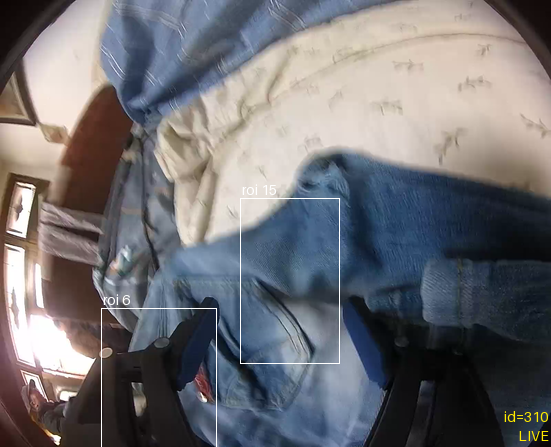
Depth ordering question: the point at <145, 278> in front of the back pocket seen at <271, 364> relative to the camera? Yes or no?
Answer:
No
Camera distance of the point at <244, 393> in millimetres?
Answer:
It's 128 mm away.
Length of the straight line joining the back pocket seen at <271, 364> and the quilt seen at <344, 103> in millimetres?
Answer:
It comes to 202 mm.
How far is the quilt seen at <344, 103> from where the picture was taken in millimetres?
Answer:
The camera is 139 mm from the quilt seen at <344, 103>.
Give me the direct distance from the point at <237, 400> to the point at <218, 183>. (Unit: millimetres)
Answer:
About 264 mm, straight-line.
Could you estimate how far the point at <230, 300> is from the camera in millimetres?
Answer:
Somewhere near 140 mm.
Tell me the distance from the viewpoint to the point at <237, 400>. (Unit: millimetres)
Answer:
Maybe 130 mm.
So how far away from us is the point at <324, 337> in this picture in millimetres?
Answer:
The camera is 108 mm from the point at <324, 337>.
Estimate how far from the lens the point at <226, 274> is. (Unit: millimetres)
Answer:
The depth is 143 mm.
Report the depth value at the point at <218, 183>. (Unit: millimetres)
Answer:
Approximately 285 mm.
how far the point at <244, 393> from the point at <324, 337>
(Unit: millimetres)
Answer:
~82 mm
